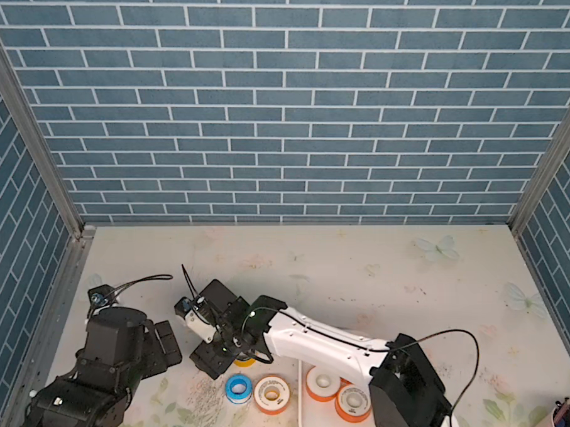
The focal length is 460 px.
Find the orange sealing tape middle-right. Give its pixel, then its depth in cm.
(271, 394), 92.6 cm
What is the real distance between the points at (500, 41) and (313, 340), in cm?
71.4
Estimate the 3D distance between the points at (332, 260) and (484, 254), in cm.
39.8
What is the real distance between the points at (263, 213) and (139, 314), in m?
0.712
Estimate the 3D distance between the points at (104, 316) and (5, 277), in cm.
54.7
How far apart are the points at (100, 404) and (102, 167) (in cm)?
77.9
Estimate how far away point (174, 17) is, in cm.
86.4
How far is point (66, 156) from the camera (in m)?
1.108
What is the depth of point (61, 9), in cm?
85.4
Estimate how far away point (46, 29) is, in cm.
88.1
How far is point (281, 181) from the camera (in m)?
1.169
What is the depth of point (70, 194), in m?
1.189
